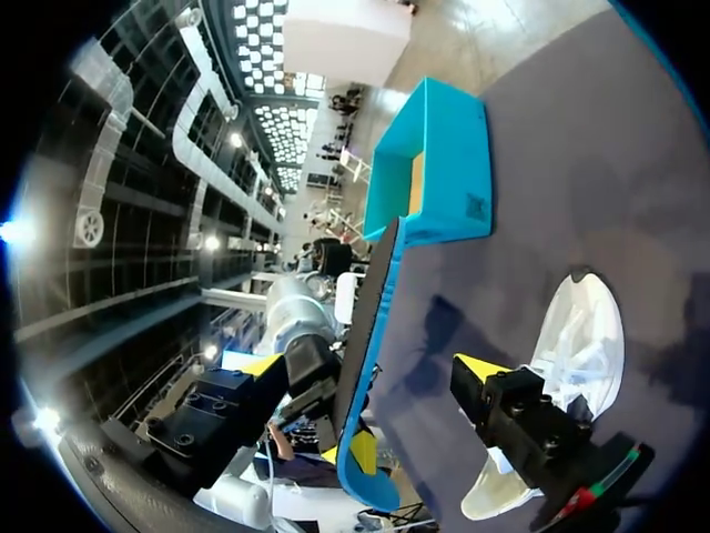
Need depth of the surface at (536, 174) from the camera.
~10.1 in
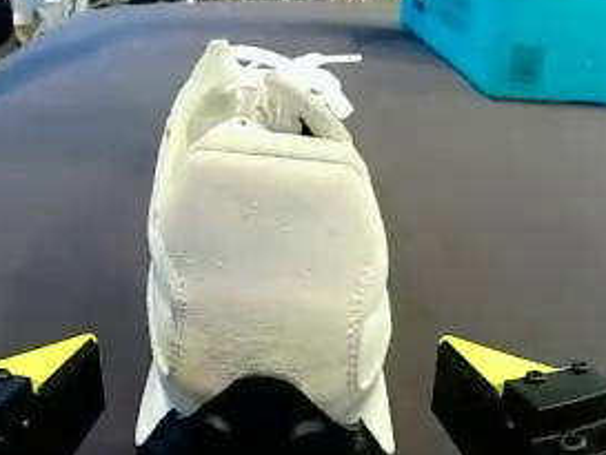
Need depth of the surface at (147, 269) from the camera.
~9.3 in
